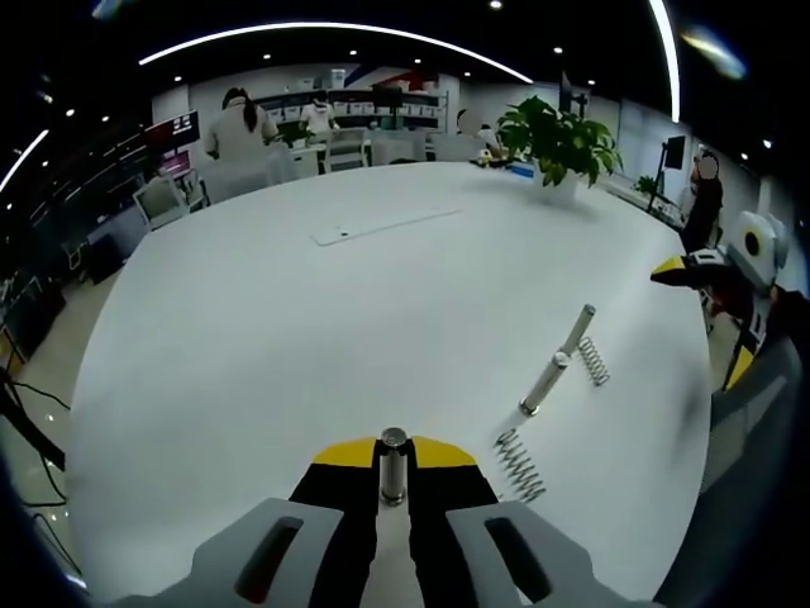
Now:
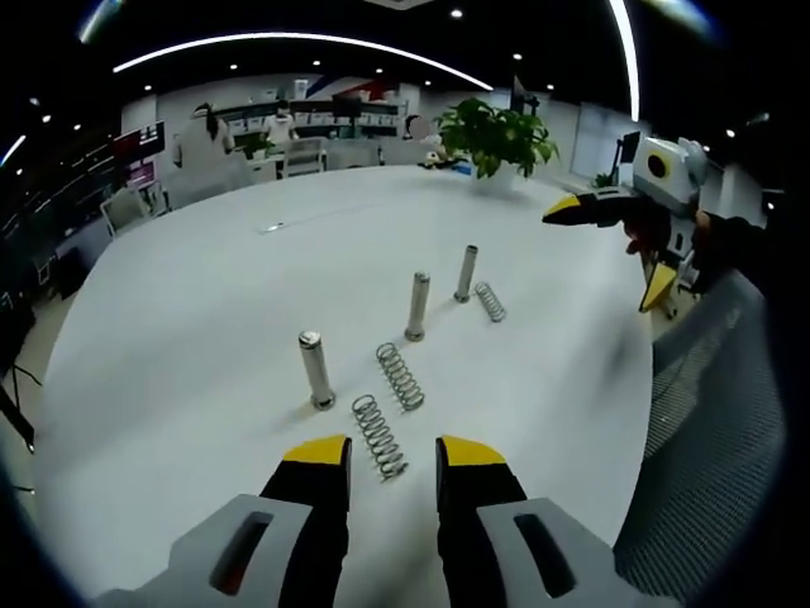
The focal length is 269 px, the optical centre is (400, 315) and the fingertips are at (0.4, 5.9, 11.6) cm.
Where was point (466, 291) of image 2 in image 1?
[572, 351]
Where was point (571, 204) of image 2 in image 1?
[677, 266]
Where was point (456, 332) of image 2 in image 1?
[566, 401]
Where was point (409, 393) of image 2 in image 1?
[531, 481]
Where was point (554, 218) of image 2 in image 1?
[661, 274]
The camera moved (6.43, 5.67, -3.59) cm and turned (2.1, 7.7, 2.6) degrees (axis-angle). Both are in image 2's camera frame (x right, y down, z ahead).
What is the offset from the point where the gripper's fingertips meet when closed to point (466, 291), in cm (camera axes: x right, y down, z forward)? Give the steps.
Same point in image 1: (572, 351)
Lens distortion: too large to triangulate
Depth by eye ≈ 26.4 cm
Right of the camera ≈ 6.7 cm
Down from the camera ≈ -2.3 cm
Offset = (right, down, depth) - fingertips = (6.7, -2.3, 26.4) - (0.4, 5.9, 11.6) = (6.3, -8.2, 14.8) cm
If I closed now, would that point be between the fingertips? no
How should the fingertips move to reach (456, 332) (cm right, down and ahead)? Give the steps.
Same point in image 1: (566, 401)
Lens distortion: too large to triangulate
Depth by eye ≈ 23.1 cm
Right of the camera = (x - centre x) × depth / focal length = (456 - 400) × 23.1 / 269 = 4.8 cm
Down from the camera = (y - centre y) × depth / focal length = (332 - 315) × 23.1 / 269 = 1.5 cm
Offset = (right, down, depth) - fingertips = (4.8, 1.5, 23.1) - (0.4, 5.9, 11.6) = (4.4, -4.4, 11.5) cm
If I closed now, would that point be between the fingertips? no
